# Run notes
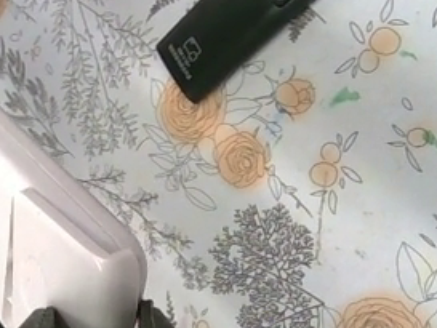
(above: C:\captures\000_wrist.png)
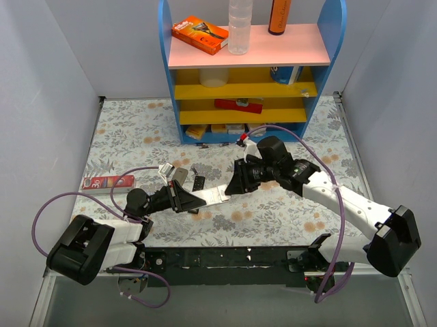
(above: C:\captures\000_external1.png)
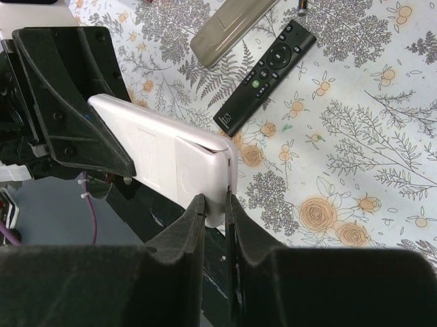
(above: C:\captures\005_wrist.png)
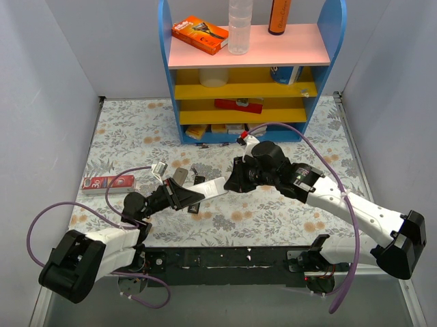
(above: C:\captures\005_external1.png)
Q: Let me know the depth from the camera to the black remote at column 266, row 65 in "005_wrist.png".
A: The black remote at column 266, row 65 in "005_wrist.png" sits 31.8 cm from the camera.
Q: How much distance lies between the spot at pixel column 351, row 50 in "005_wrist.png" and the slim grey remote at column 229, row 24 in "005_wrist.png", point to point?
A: Going straight from the spot at pixel column 351, row 50 in "005_wrist.png" to the slim grey remote at column 229, row 24 in "005_wrist.png" covers 14.8 cm.
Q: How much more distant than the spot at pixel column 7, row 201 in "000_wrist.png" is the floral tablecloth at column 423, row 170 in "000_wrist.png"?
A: The floral tablecloth at column 423, row 170 in "000_wrist.png" sits deeper in the scene than the spot at pixel column 7, row 201 in "000_wrist.png", by 13.4 cm.
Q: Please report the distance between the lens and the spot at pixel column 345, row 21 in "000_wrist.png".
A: From where the picture was taken, the spot at pixel column 345, row 21 in "000_wrist.png" is about 29.7 cm away.
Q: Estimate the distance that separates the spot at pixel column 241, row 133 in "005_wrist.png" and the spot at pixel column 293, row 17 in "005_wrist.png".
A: Straight-line distance, the spot at pixel column 241, row 133 in "005_wrist.png" to the spot at pixel column 293, row 17 in "005_wrist.png": 15.0 cm.
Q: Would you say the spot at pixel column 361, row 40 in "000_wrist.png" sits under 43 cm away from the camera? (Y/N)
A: Y
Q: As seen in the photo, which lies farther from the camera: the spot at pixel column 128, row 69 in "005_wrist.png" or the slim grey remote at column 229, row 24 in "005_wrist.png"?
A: Of the spot at pixel column 128, row 69 in "005_wrist.png" and the slim grey remote at column 229, row 24 in "005_wrist.png", the more remote from the camera is the spot at pixel column 128, row 69 in "005_wrist.png".
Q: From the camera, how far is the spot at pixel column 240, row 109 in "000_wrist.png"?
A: The spot at pixel column 240, row 109 in "000_wrist.png" appears at a camera distance of 32.1 cm.
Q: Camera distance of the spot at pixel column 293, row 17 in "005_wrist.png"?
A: From the lens, the spot at pixel column 293, row 17 in "005_wrist.png" is about 31.2 cm away.
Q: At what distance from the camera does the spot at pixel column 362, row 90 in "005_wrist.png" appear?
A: The distance from the camera to the spot at pixel column 362, row 90 in "005_wrist.png" comes out to 28.0 cm.
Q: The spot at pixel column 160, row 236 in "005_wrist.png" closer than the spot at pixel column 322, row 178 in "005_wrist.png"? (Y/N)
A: Y
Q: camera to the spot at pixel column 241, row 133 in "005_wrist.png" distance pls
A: From the lens, the spot at pixel column 241, row 133 in "005_wrist.png" is about 35.4 cm away.
